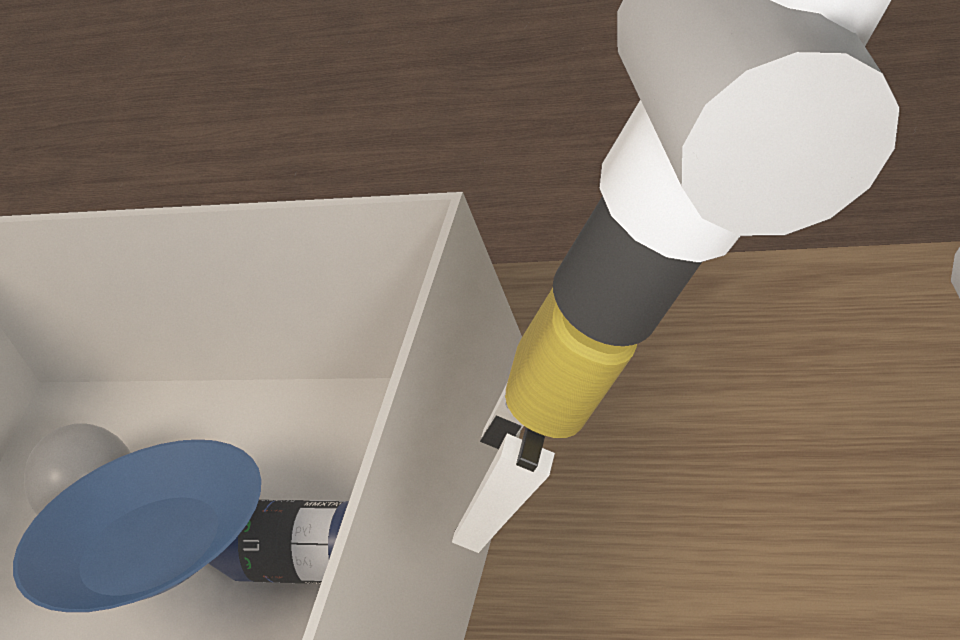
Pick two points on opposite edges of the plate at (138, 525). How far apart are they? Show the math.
True size ≈ 16.2 cm
Edge pixels: (17, 586), (257, 466)
Apparent size = √((257 − 17)² + (586 − 466)²) = 268 px
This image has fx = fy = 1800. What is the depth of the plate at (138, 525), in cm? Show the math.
Distance from the camera = focal length × true size ÷ apparent size = 1800 × 16.2 ÷ 268 = 108.8 cm
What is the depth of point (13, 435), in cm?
131.6
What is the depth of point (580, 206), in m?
2.591
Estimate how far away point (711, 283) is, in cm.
121.9
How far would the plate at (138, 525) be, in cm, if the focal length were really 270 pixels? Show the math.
Distance from the camera = focal length × true size ÷ apparent size = 270 × 16.2 ÷ 268 = 16.3 cm
